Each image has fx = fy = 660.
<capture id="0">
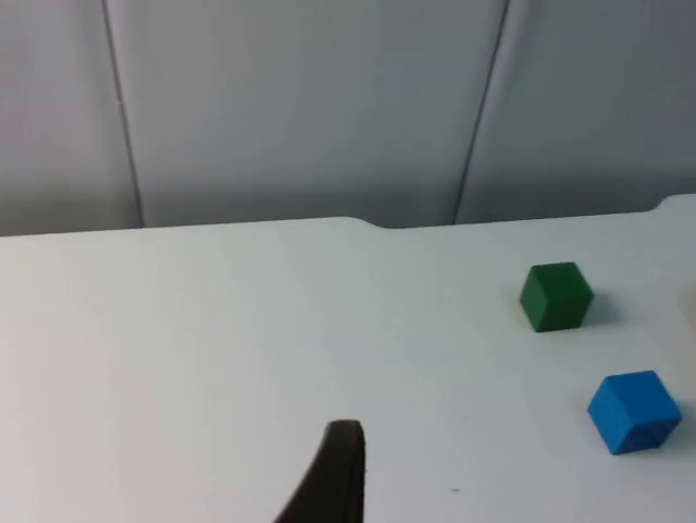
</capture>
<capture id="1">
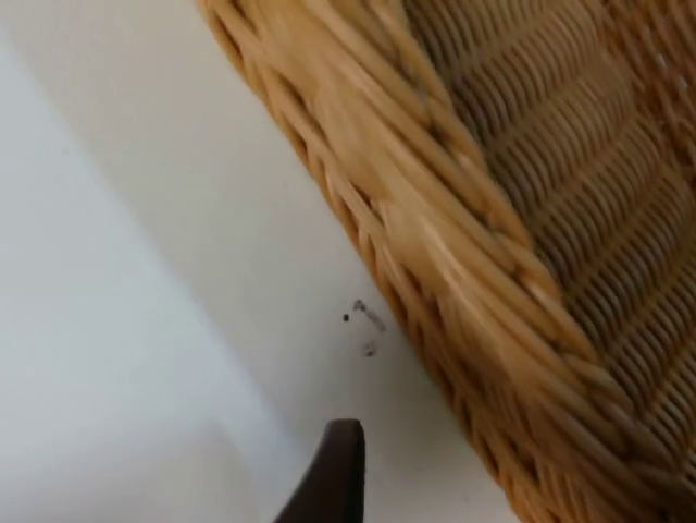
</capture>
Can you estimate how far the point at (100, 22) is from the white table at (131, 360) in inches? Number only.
3.1

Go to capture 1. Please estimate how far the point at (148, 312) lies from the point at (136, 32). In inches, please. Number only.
2.6

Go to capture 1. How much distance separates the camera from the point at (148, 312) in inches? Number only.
5.8

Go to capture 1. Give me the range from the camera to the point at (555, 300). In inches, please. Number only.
4.9

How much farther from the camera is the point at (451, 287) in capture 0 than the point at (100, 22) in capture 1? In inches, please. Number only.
22.9

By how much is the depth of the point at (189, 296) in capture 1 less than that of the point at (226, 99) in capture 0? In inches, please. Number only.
23.5

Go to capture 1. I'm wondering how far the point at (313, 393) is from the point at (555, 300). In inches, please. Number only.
2.7

